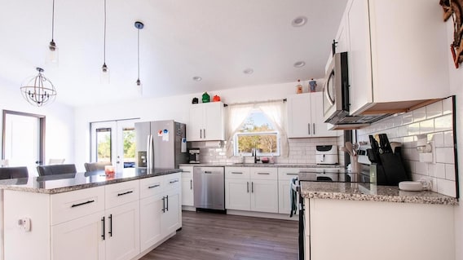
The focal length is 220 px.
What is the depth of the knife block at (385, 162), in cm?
148.2
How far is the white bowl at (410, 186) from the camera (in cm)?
125.7
